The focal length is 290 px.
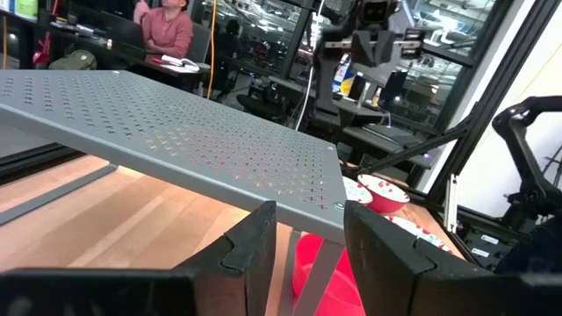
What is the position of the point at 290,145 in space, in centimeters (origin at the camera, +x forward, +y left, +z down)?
(33.2, -0.8, -1.7)

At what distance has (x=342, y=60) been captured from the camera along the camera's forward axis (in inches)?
23.04

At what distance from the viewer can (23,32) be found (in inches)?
85.66

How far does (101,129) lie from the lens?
0.21 metres

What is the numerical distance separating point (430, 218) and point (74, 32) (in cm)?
266.3

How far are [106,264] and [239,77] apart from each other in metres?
2.94

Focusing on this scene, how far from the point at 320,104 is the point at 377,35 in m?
0.23

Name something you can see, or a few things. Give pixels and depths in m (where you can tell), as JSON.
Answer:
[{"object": "red bowl", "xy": [342, 293]}, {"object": "person", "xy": [167, 32], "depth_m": 2.145}]

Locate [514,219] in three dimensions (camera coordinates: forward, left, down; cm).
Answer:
(81.5, -67.0, 17.2)

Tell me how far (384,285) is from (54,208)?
0.40 meters

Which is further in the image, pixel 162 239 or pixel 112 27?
pixel 112 27

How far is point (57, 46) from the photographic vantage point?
236.3cm

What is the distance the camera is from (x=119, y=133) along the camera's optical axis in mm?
212

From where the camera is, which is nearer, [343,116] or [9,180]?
[9,180]

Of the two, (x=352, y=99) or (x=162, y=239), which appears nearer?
(x=162, y=239)

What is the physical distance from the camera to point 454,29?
9.988 ft

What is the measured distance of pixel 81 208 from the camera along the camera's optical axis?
345 mm

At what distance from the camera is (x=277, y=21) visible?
10.301 ft
